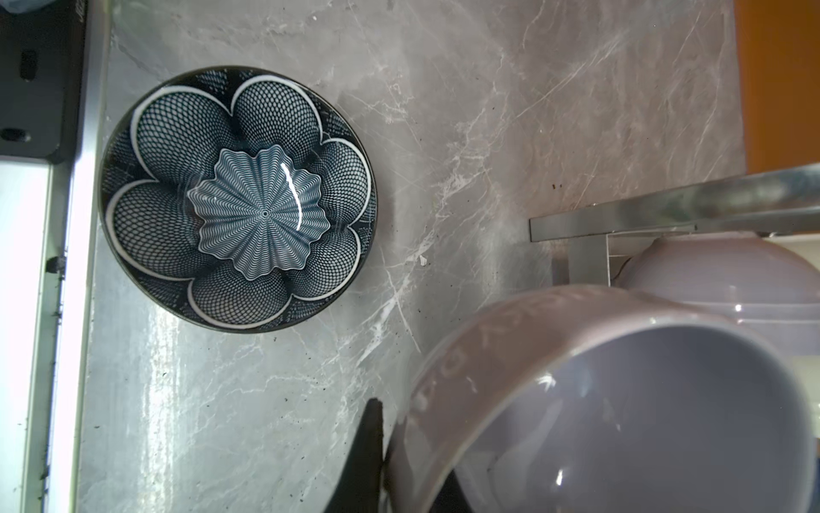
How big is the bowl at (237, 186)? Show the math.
Actual size ~ 11.3 cm
Edges: (227, 330), (249, 68)
Size in the image = sqrt((249 - 227)**2 + (330 - 68)**2) = 263 px
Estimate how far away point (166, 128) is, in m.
0.13
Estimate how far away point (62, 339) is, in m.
0.15
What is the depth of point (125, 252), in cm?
11.6
